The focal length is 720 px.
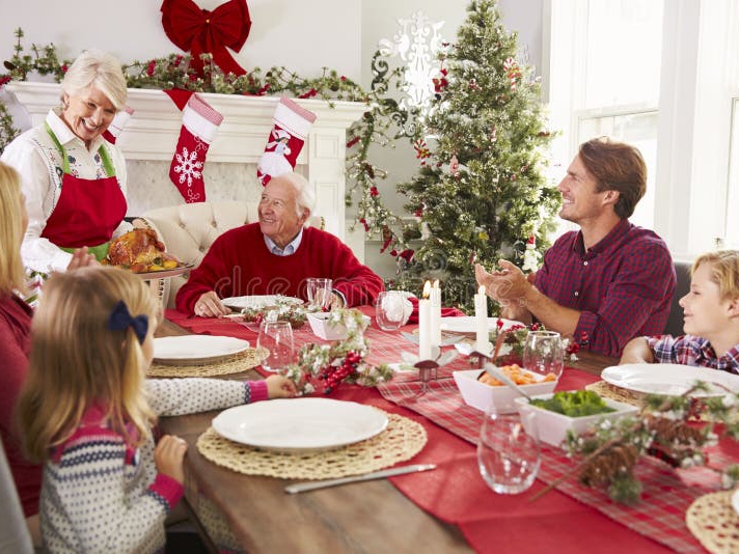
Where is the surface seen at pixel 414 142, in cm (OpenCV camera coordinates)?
(32, -95, 508)

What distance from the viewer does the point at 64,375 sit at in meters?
1.07

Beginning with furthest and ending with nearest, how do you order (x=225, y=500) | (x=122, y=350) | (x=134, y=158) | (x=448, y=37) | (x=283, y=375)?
(x=448, y=37), (x=134, y=158), (x=283, y=375), (x=122, y=350), (x=225, y=500)

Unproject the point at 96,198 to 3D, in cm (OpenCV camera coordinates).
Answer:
(-101, -29, 265)

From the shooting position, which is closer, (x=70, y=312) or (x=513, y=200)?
(x=70, y=312)

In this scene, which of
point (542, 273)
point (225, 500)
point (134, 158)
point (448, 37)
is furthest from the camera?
point (448, 37)

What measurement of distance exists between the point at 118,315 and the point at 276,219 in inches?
71.5

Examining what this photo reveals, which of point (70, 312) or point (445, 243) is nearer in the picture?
point (70, 312)

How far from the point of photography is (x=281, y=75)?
14.6 feet

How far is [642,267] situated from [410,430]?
47.4 inches

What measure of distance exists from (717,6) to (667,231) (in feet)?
3.74

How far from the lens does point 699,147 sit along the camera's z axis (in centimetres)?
365

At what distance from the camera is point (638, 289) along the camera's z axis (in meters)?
2.09

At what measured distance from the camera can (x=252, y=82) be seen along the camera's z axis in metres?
4.33

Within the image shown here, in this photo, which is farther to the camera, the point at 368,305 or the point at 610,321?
the point at 368,305

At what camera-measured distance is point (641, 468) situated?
3.37ft

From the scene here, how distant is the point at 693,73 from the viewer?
142 inches

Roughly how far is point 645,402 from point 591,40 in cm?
412

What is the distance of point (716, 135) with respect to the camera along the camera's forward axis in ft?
12.1

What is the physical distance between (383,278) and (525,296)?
3238mm

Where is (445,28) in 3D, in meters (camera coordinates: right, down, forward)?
(0.57, -1.85, 5.37)

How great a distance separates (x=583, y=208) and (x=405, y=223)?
2.90 metres

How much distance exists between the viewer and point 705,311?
1.65m
